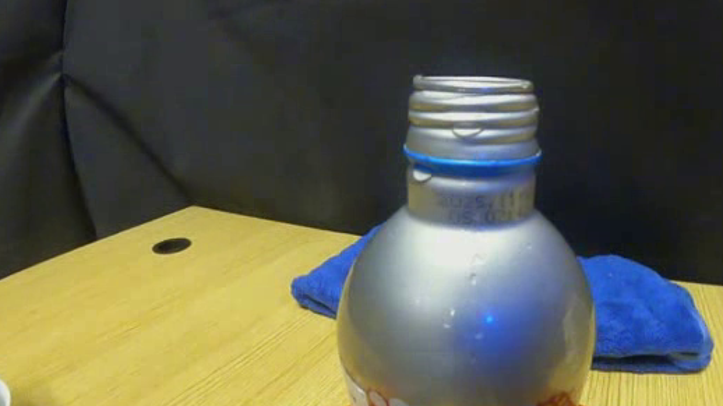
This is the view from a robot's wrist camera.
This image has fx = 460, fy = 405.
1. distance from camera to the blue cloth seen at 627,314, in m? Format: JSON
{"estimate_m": 0.238}
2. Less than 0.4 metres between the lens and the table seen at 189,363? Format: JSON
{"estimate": true}
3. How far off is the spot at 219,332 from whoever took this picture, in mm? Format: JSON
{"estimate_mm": 328}
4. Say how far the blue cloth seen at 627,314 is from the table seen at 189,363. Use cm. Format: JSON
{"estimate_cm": 30.5}
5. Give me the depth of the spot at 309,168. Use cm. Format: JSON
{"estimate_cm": 47.9}
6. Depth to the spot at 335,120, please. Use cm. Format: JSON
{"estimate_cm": 43.9}
